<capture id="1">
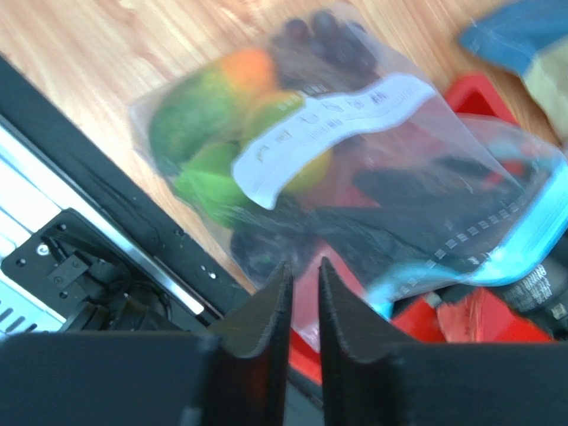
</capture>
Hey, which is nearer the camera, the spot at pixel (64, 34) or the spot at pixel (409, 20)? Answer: the spot at pixel (64, 34)
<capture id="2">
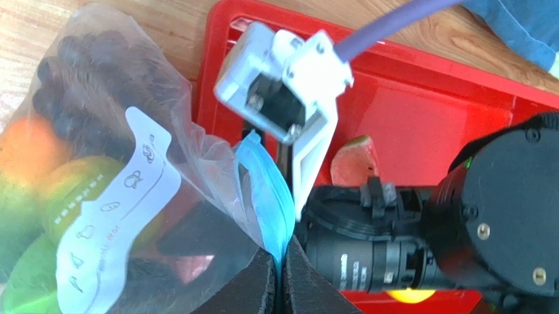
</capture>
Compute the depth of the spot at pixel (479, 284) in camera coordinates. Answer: 160 millimeters
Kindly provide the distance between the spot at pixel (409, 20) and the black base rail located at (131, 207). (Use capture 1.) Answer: 316 millimeters
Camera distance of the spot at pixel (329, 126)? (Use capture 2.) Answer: 167 millimeters
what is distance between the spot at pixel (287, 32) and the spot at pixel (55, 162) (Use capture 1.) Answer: 221 millimeters
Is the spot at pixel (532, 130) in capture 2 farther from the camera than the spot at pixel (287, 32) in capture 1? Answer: no
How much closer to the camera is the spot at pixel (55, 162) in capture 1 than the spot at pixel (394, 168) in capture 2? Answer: 149 millimeters
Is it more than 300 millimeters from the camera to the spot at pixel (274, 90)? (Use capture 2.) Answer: no
